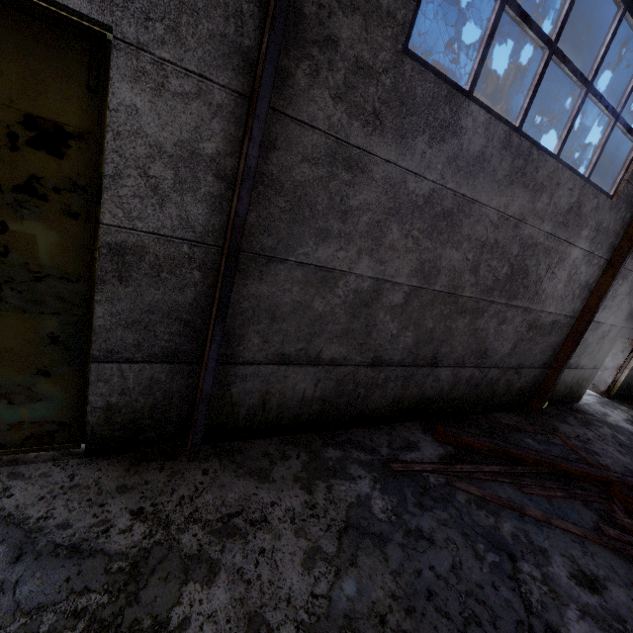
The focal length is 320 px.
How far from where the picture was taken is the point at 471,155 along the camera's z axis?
409 cm

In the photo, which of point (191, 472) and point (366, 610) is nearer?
point (366, 610)

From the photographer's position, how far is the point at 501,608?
3115mm

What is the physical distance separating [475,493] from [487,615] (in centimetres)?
163

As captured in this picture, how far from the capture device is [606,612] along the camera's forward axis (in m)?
3.38

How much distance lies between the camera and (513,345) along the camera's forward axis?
645cm

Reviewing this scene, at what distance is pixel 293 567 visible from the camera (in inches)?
116

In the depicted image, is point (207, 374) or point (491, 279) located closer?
point (207, 374)

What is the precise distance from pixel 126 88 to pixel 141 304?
175 cm

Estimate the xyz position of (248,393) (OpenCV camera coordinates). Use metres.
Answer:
(-0.86, 0.97, 4.01)

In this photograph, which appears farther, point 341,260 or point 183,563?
point 341,260

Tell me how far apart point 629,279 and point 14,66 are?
1113 cm

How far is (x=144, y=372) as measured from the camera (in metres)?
3.32

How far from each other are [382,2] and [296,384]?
4.17m

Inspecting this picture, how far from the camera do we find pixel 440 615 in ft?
9.52

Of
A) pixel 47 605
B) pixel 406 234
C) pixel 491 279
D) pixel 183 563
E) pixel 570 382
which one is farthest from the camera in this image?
pixel 570 382

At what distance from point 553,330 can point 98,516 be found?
8.40 meters

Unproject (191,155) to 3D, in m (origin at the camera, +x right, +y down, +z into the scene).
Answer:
(-1.09, -1.40, 2.76)

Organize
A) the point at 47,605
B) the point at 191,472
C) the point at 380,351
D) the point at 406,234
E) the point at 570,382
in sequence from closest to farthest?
the point at 47,605 → the point at 191,472 → the point at 406,234 → the point at 380,351 → the point at 570,382

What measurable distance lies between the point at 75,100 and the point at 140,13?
812 millimetres

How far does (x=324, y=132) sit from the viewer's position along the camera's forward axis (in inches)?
125

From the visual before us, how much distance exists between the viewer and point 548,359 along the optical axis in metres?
7.39

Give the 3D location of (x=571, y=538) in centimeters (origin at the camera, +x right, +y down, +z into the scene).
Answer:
(342, 298, 425)
